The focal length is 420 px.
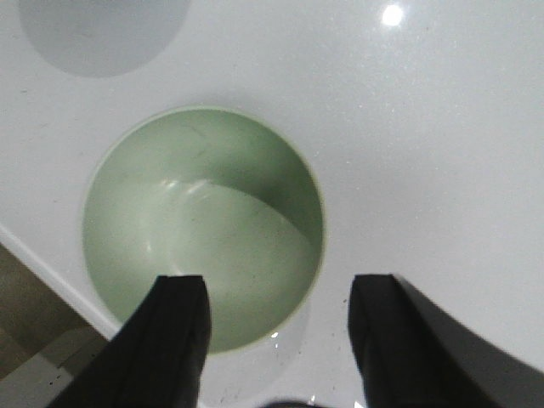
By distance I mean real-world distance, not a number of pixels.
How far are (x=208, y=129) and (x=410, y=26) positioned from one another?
0.500 feet

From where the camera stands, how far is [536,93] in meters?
0.264

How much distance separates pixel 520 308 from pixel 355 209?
111mm

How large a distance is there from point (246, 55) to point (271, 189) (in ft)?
0.327

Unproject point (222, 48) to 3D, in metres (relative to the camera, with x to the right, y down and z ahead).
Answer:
(-0.032, -0.100, 0.290)

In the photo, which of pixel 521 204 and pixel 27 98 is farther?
pixel 27 98

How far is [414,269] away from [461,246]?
0.031 metres

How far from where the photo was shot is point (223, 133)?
237mm

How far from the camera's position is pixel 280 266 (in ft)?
0.824

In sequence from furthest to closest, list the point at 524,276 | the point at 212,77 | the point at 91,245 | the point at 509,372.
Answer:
the point at 212,77 → the point at 524,276 → the point at 91,245 → the point at 509,372

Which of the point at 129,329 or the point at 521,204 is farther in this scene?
the point at 521,204

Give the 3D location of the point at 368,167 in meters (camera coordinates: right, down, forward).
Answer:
(0.064, -0.017, 0.269)

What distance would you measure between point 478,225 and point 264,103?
155 millimetres

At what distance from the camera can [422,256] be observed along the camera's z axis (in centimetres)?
26.0

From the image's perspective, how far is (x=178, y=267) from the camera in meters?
0.264

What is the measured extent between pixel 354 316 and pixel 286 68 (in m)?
0.212

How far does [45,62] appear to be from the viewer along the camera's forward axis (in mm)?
305

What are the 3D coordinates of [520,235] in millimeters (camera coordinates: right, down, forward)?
(152, 25, 255)

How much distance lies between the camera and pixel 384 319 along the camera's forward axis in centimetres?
9.2

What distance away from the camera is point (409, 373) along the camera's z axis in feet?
0.257

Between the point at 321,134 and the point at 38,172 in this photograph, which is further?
the point at 38,172

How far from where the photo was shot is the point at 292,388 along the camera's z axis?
0.258m

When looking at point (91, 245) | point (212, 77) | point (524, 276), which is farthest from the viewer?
point (212, 77)
